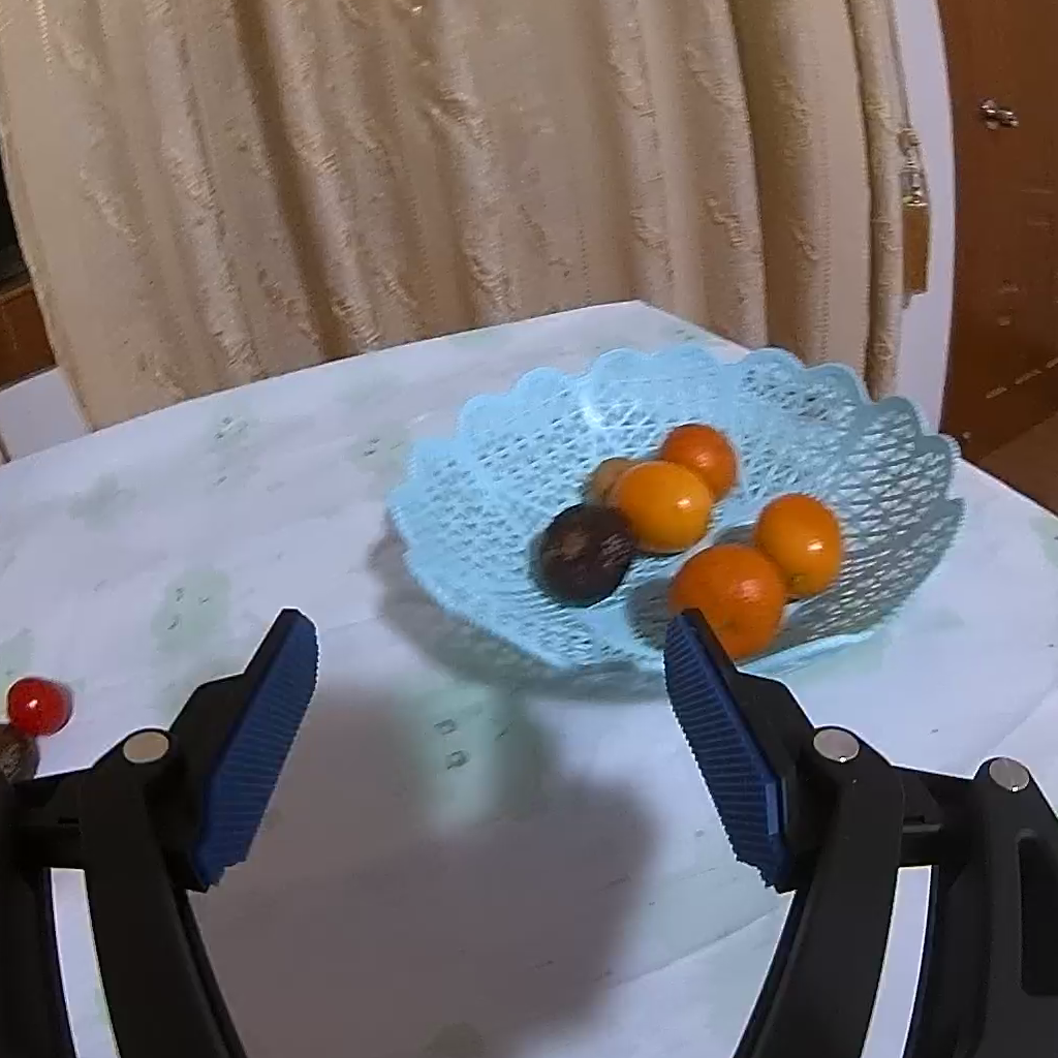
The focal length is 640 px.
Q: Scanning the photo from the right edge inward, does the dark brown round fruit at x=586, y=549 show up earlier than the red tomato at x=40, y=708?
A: yes
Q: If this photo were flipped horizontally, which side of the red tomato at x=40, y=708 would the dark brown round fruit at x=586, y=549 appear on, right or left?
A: left
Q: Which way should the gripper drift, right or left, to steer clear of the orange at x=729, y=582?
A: left
